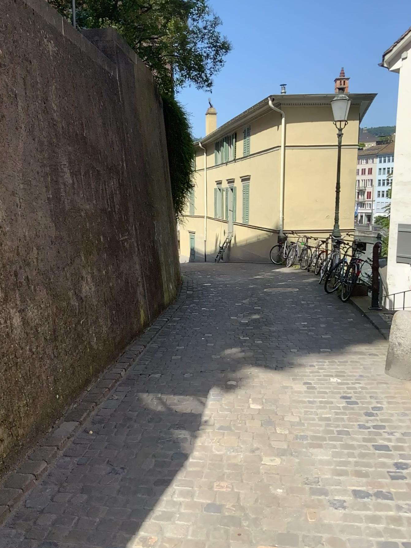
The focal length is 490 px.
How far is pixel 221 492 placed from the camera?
2481 mm

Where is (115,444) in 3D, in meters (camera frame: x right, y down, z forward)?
(-0.56, 1.05, 3.03)

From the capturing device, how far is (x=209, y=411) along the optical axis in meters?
3.51

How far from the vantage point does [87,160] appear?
4.43 meters

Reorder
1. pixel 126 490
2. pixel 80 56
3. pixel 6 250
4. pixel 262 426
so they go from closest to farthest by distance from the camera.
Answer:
pixel 126 490, pixel 6 250, pixel 262 426, pixel 80 56

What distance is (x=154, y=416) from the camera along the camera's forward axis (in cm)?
345

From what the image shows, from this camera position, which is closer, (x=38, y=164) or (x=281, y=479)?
(x=281, y=479)

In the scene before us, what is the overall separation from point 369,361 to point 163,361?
76.8 inches

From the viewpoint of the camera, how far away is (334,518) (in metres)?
2.27

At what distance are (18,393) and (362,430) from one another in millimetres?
2123

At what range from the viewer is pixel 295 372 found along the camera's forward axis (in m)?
4.34

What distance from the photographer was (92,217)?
4.41 meters

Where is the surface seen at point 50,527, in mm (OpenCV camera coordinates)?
(-702, 1149, 2225)

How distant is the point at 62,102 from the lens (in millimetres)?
3901

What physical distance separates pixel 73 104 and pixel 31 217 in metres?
1.48

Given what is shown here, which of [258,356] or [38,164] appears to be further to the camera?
[258,356]

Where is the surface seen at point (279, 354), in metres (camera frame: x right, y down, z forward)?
(0.75, 0.81, 4.98)

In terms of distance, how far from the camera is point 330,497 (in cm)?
243

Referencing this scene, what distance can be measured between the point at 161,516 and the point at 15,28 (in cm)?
306

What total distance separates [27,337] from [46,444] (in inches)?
26.1

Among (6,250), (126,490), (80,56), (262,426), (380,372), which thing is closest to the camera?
(126,490)

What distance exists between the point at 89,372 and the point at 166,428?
1.09 meters

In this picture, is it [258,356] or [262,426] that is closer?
[262,426]
